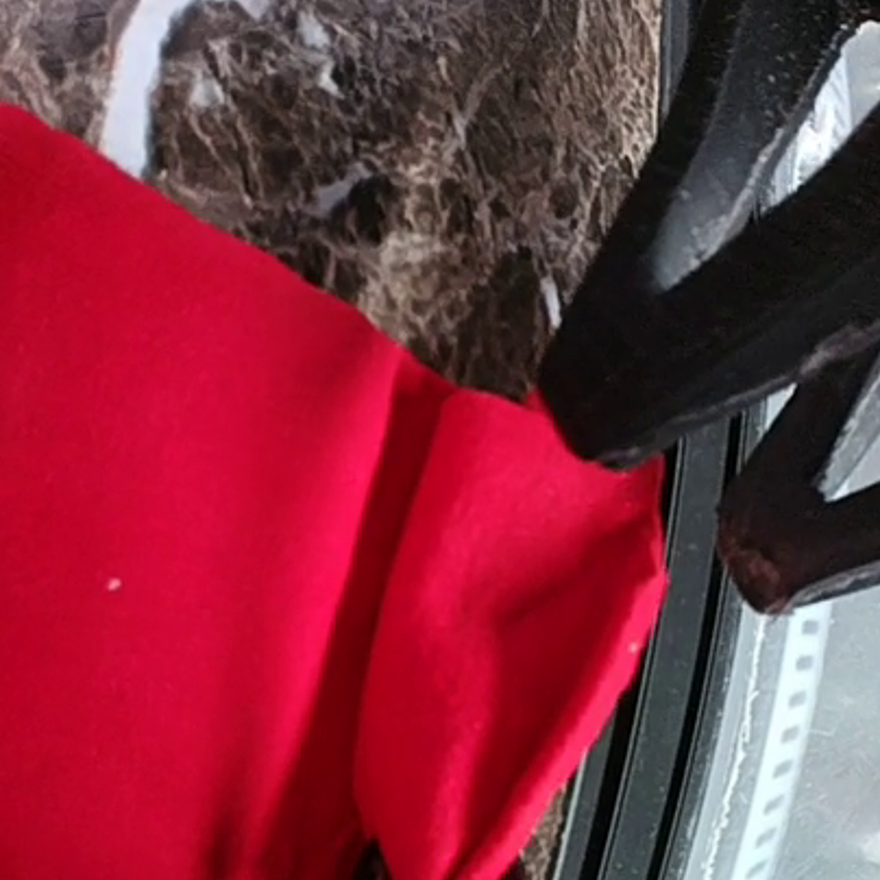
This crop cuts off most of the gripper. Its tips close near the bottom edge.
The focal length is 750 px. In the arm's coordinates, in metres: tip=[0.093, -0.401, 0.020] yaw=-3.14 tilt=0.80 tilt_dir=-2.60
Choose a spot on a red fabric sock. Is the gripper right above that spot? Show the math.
Red fabric sock: at (157, 595)
Where the gripper would land: (411, 842)
Gap right in the picture ≈ -0.033 m
Gap up in the picture ≈ 0.040 m
Picture right, in the arm's axes = (cos(yaw), sin(yaw)) = (cos(-3.14), sin(-3.14)) = (-1.000, -0.002)
Picture up, in the arm's axes = (-sin(yaw), cos(yaw)) = (0.002, -1.000)
Move = gap right × picture right + gap up × picture up = -0.033 × (-1.000, -0.002) + 0.040 × (0.002, -1.000) = (0.033, -0.040) m
Goal = tip + move = (0.093, -0.401) + (0.033, -0.040) = (0.126, -0.441) m
Length of the move = √(0.033² + (-0.040)²) = 0.052 m
Lined up (within 0.02 m)? 0.052 ≥ 0.02, so no
